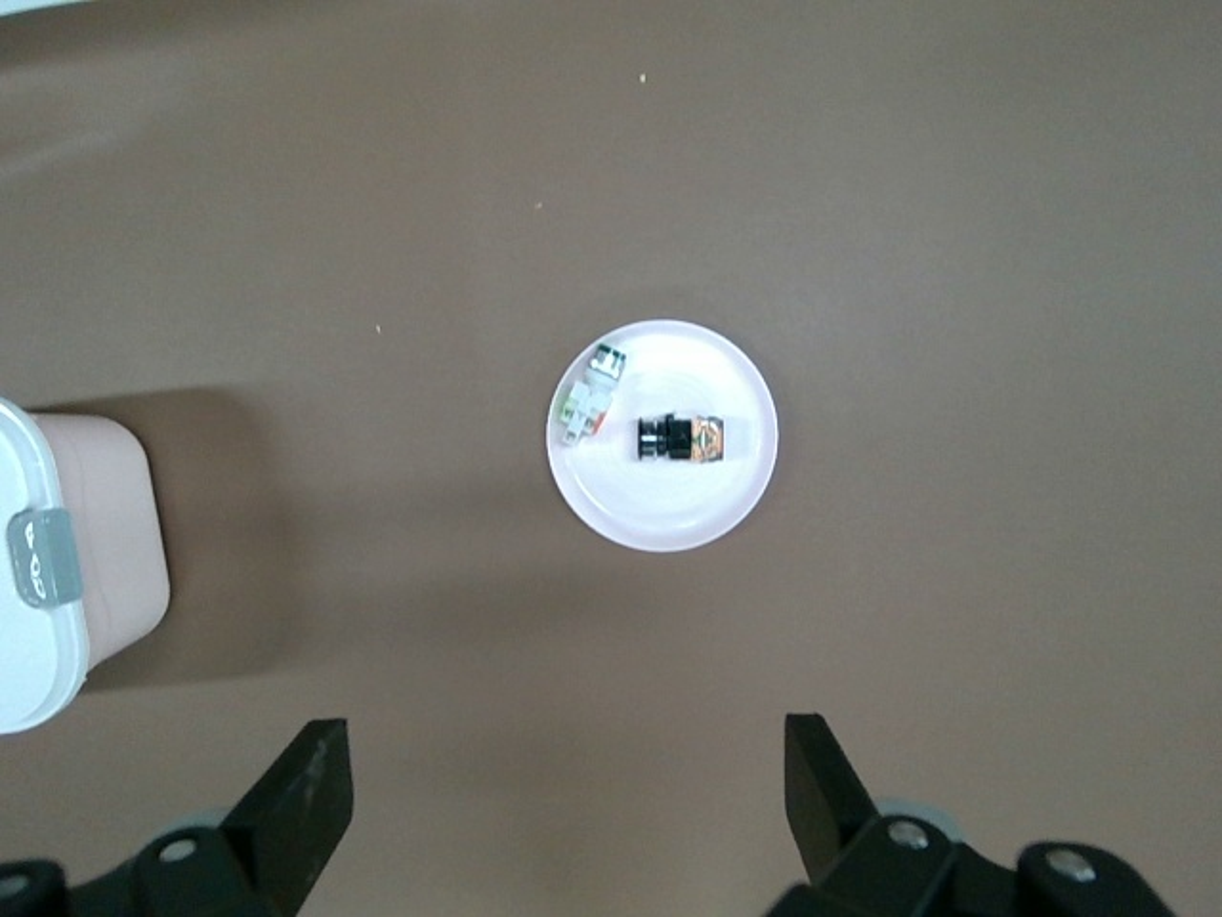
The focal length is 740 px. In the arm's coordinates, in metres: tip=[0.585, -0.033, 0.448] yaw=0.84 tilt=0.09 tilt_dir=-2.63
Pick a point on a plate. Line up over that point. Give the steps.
Plate: pixel (652, 505)
Where the gripper would land: (645, 486)
Gap right in the picture: about 0.004 m
Gap up in the picture: about -0.015 m
Picture right, in the arm's axes = (cos(yaw), sin(yaw)) = (cos(0.84), sin(0.84)) = (0.667, 0.745)
Picture up, in the arm's axes = (-sin(yaw), cos(yaw)) = (-0.745, 0.667)
Move = gap right * picture right + gap up * picture up = 0.004 * (0.667, 0.745) + (-0.015) * (-0.745, 0.667) = (0.014, -0.007) m
Goal = tip + move = (0.585, -0.033) + (0.014, -0.007) = (0.599, -0.040) m
Distance to move = sqrt(0.014^2 + (-0.007)^2) = 0.016 m
Already lined up (within 0.02 m)? 0.016 < 0.02, so yes
